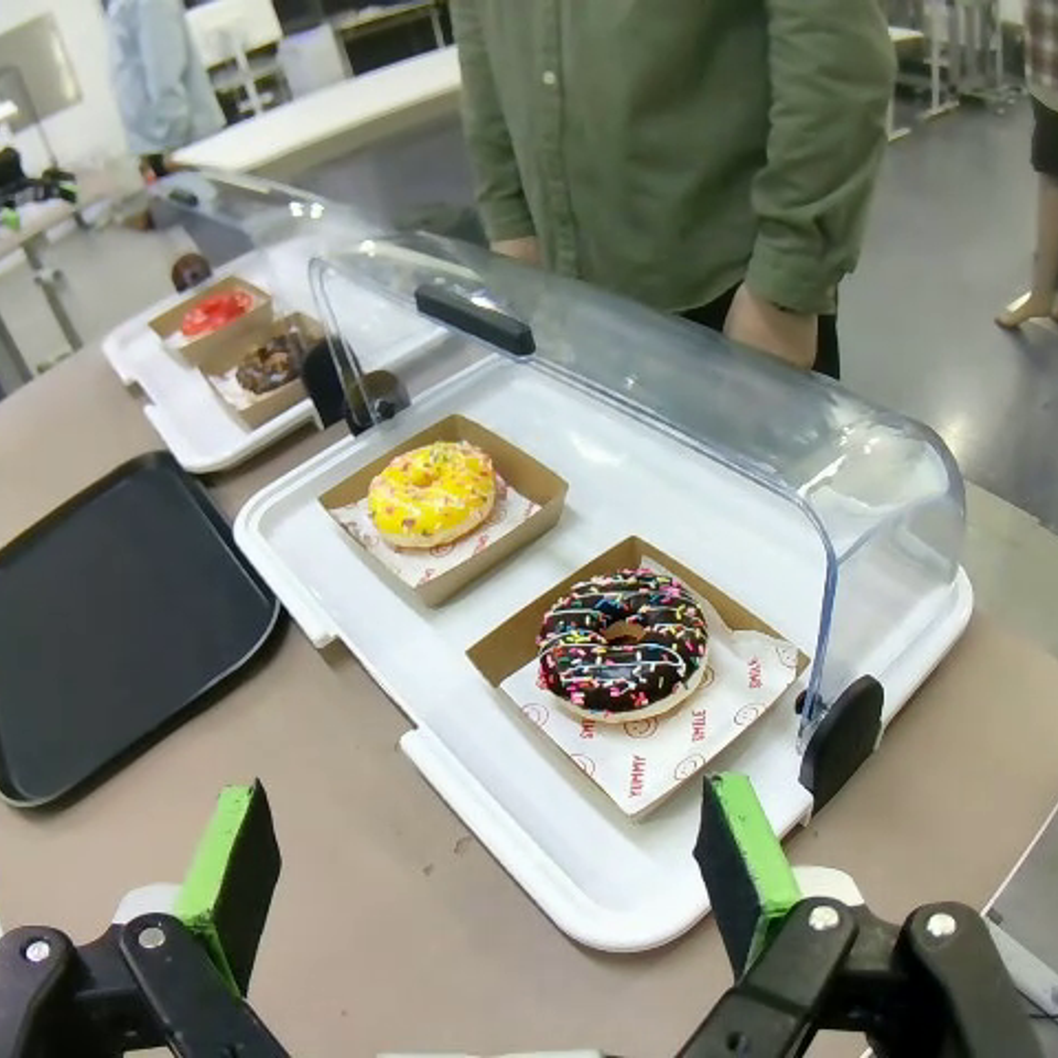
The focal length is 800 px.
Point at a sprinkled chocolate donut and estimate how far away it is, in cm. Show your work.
Position in the image: (620, 646)
Edge pixels: (536, 643), (708, 643)
Apparent size = 708 - 536 = 172 px
Actual size: about 9.0 cm
Depth = focal length * actual size / apparent size = 800 * 9.0 / 172 = 41.9 cm
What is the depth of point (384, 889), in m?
0.396
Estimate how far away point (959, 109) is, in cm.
306.9
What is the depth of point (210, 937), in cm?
9.8
